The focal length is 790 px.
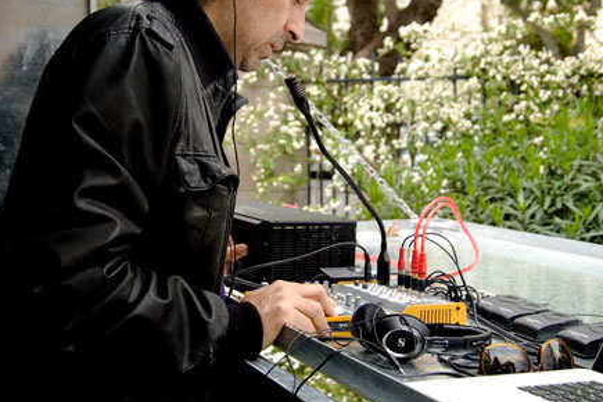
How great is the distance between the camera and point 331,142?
6560 mm

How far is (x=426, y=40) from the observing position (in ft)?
22.7

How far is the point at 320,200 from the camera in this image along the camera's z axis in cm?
654

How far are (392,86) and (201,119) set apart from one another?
551 centimetres

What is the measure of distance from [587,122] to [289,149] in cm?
291

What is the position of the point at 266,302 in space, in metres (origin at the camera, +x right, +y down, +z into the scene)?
(-0.07, 0.19, 1.50)

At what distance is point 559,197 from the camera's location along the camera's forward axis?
4.51m

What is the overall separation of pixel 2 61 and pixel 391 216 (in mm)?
3108

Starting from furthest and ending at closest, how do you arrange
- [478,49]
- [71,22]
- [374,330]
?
[478,49] > [71,22] > [374,330]

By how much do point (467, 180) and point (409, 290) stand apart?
313 cm

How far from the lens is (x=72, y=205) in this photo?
1.16 metres

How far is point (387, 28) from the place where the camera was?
9447 mm

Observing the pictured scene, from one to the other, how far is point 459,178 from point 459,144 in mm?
765

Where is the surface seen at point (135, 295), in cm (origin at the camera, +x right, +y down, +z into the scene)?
(-26, 15, 123)

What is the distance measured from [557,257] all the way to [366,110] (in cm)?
424

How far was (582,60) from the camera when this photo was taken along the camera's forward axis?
5.94 m

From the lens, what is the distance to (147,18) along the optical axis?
1309 mm

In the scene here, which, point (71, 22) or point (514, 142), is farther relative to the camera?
point (514, 142)

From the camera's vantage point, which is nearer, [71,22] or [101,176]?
[101,176]

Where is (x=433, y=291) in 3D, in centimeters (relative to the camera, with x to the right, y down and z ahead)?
(30, 21, 183)

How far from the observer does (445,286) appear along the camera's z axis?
1.91 metres

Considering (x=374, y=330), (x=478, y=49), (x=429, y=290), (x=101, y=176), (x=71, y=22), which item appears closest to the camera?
(x=101, y=176)
